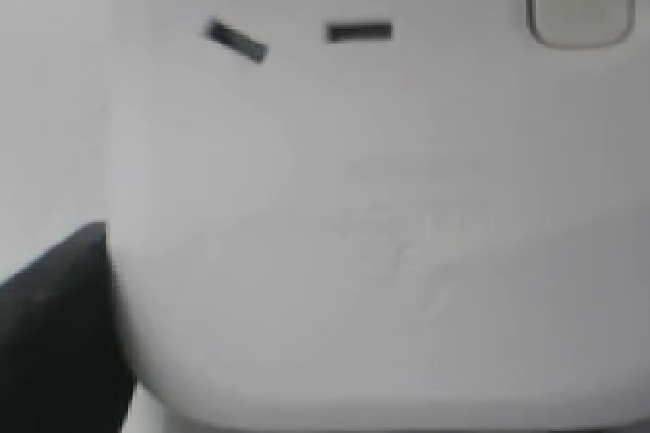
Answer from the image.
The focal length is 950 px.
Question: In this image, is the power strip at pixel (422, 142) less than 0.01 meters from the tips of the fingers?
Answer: no

